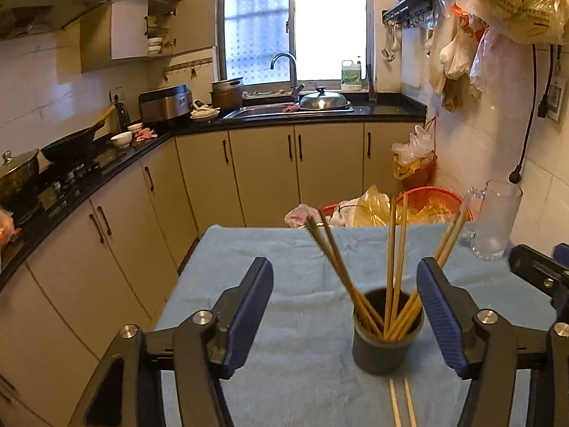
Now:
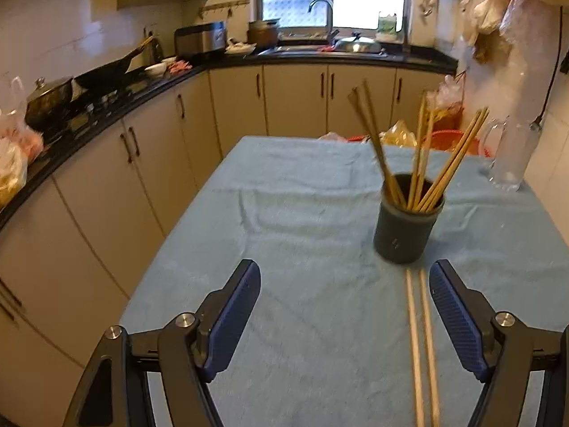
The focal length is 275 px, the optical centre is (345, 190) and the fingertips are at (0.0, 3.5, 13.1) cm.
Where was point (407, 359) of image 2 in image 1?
out of view
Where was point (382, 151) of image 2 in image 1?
[345, 271]
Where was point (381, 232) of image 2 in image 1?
[359, 349]
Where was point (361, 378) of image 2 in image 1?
out of view
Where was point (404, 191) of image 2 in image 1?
[379, 312]
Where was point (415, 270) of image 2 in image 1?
[399, 379]
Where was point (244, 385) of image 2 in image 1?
out of view
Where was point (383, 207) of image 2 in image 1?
[357, 333]
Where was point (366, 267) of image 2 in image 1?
[347, 383]
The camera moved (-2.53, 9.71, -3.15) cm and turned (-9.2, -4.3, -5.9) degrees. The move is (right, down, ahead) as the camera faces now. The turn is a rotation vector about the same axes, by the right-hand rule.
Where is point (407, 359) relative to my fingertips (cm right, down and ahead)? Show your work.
Match in image 1: out of view, so can't triangulate
Depth by eye ≈ 25.6 cm
Right of the camera ≈ 6.8 cm
Down from the camera ≈ 18.6 cm
From the fingertips = (right, down, depth) - fingertips = (6.8, 18.6, 25.6) - (0.0, 3.5, 13.1) = (6.8, 15.1, 12.5) cm
Between the fingers? no
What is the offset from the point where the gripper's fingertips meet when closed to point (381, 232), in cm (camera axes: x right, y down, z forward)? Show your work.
Match in image 1: (359, 349)
Lens distortion: too large to triangulate
Depth by eye ≈ 36.4 cm
Right of the camera = (x - centre x) · depth / focal length = (381 - 345) · 36.4 / 275 = 4.8 cm
Down from the camera = (y - centre y) · depth / focal length = (232 - 190) · 36.4 / 275 = 5.6 cm
From the fingertips = (right, down, depth) - fingertips = (4.8, 5.6, 36.4) - (0.0, 3.5, 13.1) = (4.8, 2.1, 23.3) cm
Between the fingers? no
